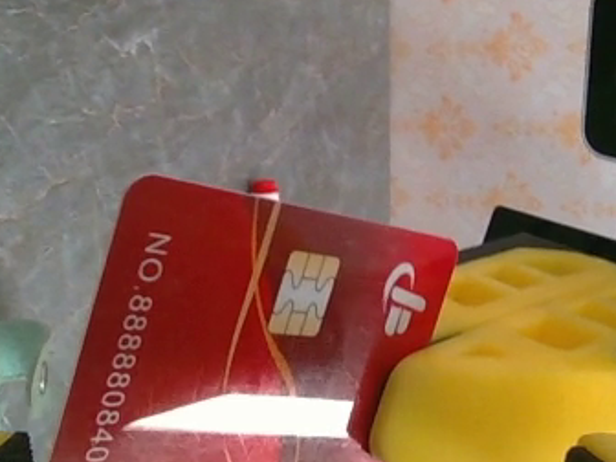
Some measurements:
Prompt: how far away is the point at 569,175 from the camera in this shot
Tell me briefly.
Response: Roughly 61.3 centimeters from the viewpoint.

Prompt: how far away is the point at 547,134 from the camera in this shot
Tell me briefly.
Response: Roughly 61.3 centimeters from the viewpoint.

Prompt: how far away is the point at 572,286 from the camera in this shot
Tell me briefly.
Response: Roughly 13.3 centimeters from the viewpoint.

Prompt: how far away is the point at 495,450 from the camera in this shot
Tell me briefly.
Response: Roughly 10.1 centimeters from the viewpoint.

Prompt: how far away is the point at 77,415 from the camera in this shot
Tell me briefly.
Response: Roughly 8.6 centimeters from the viewpoint.

Prompt: how far away is the point at 574,55 from the camera in this shot
Tell me briefly.
Response: Roughly 59.2 centimeters from the viewpoint.

